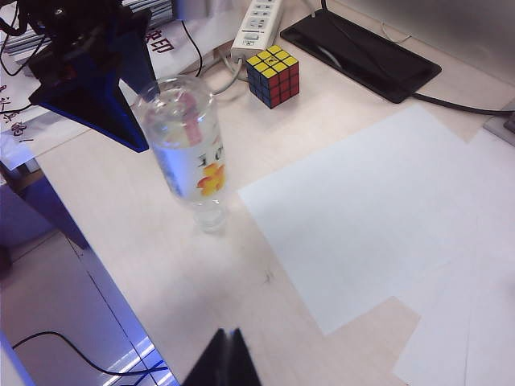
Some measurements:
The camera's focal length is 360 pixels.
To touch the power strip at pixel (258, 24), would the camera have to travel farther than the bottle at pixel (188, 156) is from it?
yes
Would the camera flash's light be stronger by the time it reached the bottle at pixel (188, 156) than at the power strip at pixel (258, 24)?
yes
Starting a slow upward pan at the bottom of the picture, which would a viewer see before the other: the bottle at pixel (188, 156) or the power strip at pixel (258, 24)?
the bottle
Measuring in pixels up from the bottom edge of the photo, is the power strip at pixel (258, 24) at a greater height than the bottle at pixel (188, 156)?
yes
